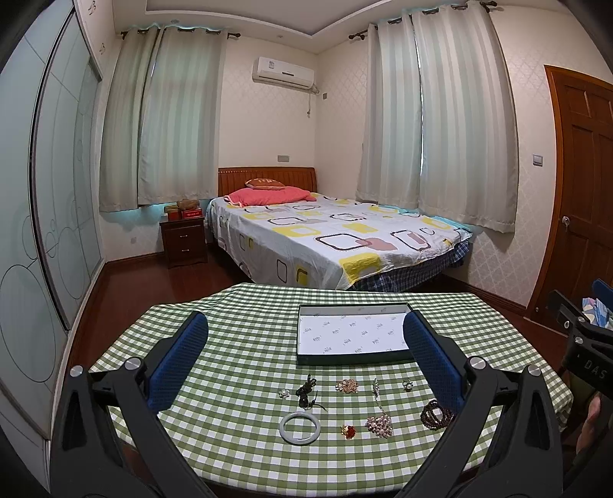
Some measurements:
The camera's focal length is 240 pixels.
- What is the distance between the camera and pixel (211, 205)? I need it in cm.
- Roughly 236.7 cm.
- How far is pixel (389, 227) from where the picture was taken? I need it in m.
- It's roughly 1.470 m from the lens.
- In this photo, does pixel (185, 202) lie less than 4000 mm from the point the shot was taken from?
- yep
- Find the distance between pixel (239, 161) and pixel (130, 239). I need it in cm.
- About 157.5 cm apart.
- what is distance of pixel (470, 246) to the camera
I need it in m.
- Roughly 1.650 m from the viewpoint.
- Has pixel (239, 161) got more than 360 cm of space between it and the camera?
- nope
